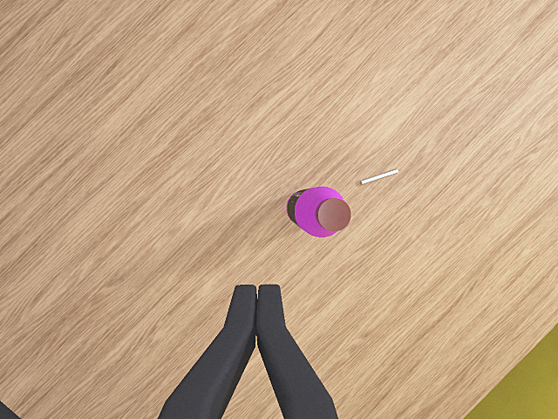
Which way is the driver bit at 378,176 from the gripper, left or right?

right

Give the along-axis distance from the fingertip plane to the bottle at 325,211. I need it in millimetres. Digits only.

118

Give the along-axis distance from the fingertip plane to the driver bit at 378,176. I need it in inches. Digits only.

11.2

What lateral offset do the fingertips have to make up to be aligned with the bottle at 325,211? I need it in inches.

2.1 right

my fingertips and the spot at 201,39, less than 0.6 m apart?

yes

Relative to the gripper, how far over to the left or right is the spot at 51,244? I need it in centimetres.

31.4 left

